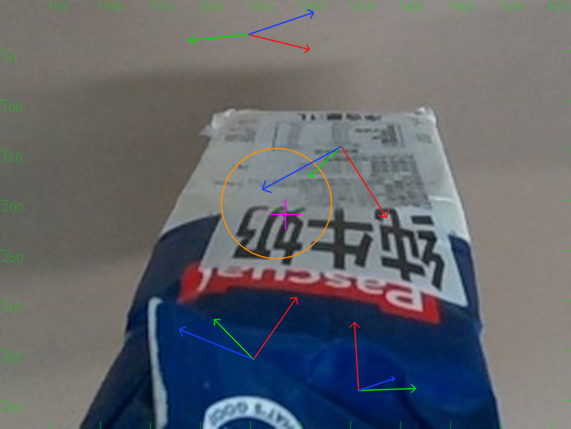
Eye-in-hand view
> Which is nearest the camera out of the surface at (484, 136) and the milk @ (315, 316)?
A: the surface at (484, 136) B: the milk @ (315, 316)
B: the milk @ (315, 316)
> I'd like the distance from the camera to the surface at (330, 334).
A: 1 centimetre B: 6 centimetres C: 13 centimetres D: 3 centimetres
C: 13 centimetres
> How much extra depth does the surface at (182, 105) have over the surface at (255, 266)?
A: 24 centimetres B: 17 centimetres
A: 24 centimetres
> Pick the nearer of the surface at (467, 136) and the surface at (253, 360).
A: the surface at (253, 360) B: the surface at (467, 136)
A: the surface at (253, 360)
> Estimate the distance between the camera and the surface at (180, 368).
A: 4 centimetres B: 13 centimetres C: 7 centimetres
B: 13 centimetres
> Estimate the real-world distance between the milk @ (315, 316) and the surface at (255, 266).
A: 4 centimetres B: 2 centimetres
B: 2 centimetres
